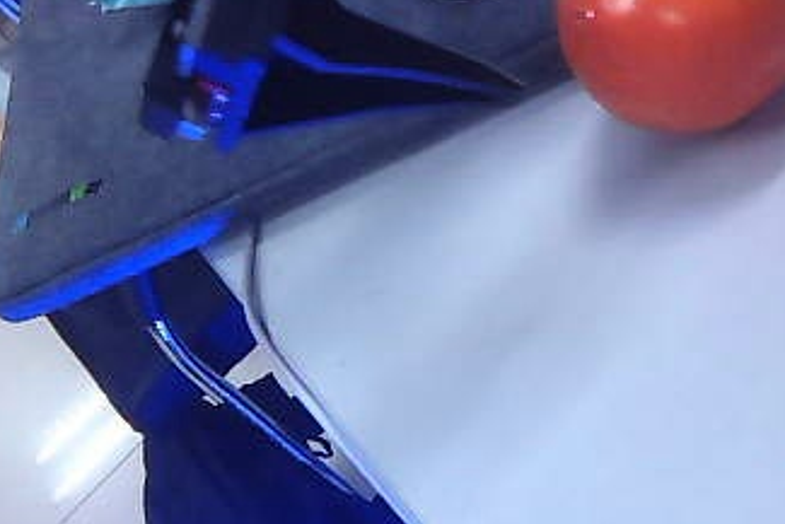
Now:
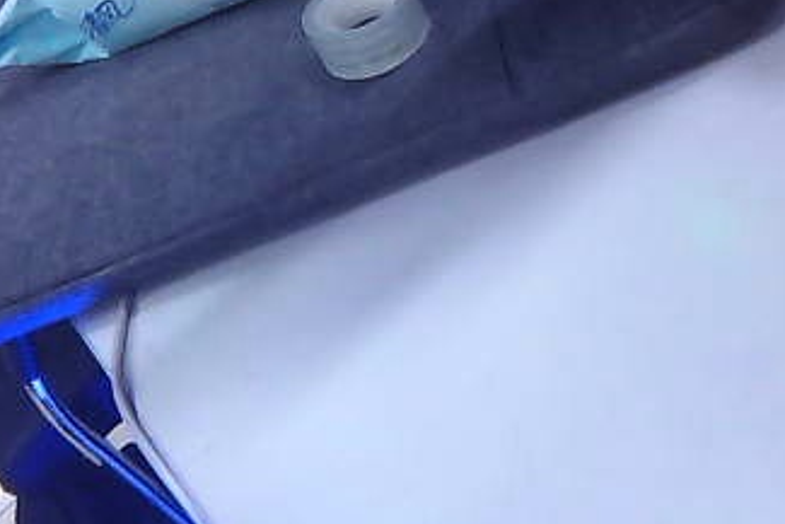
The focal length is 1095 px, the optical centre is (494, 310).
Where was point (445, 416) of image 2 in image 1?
[573, 323]
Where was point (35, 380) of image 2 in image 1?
[158, 321]
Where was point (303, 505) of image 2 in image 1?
[436, 414]
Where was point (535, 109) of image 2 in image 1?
hidden
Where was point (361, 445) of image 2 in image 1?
[490, 355]
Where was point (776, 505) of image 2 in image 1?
out of view
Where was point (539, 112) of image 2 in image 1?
hidden
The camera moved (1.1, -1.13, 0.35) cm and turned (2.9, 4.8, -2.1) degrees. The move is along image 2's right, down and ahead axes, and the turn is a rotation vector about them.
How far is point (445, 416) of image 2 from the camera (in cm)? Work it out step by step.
Same point in image 1: (573, 323)
Lens distortion: small
Without the rotation = (573, 323) rotated by (-2.9, -4.8, 2.1) degrees = (480, 380)
Shift in y = 380 - 416 = -36 px
Pixels from centre = 380 - 310 = 70 px
Depth = (focal length × move down - pixels from centre × move ahead) / shift = (1095 × (-1.13) - 70 × 0.35) / (-36) = (-1237.35 - 24.5) / (-36) = -1261.85 / (-36) = 35.1 cm
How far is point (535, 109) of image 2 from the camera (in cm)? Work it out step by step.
Same point in image 1: hidden, so can't triangulate
Depth ≈ 39.9 cm
